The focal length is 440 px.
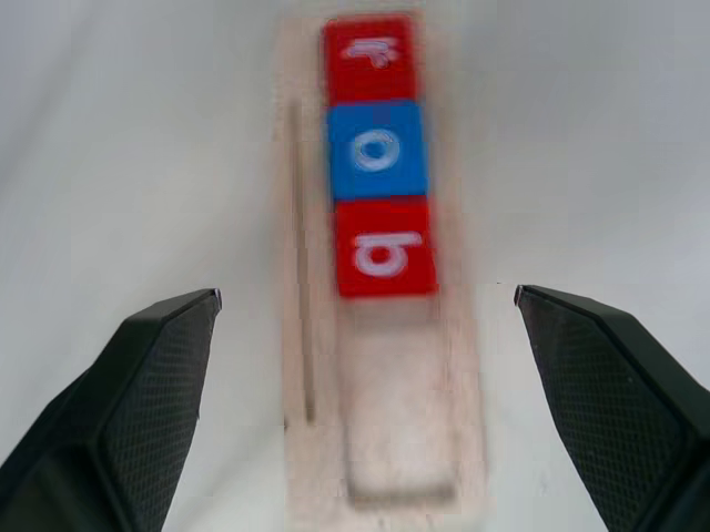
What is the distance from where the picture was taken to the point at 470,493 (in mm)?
140

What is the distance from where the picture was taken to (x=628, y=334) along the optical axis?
0.069 meters

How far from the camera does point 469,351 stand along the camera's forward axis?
0.146 m

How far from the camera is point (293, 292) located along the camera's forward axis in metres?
0.149

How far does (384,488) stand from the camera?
13.7 cm

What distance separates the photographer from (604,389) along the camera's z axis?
0.230 feet

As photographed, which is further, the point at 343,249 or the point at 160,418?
the point at 343,249

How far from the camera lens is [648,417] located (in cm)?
6.1

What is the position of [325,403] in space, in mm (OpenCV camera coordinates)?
(-7, 44, 140)

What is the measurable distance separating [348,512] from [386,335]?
0.056 m

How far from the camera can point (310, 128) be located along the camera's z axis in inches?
6.10

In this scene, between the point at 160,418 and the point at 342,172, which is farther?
the point at 342,172

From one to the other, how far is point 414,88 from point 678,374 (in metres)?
0.111

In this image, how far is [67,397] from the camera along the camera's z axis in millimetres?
62

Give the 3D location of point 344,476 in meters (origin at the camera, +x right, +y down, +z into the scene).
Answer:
(-0.001, 0.066, 0.136)

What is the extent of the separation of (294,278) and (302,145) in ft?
0.156

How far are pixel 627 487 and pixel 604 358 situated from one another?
0.064 ft

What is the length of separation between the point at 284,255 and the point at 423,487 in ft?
0.289

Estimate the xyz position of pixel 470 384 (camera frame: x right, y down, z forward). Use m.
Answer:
(0.040, 0.039, 0.144)

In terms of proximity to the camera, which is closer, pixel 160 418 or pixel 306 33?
pixel 160 418
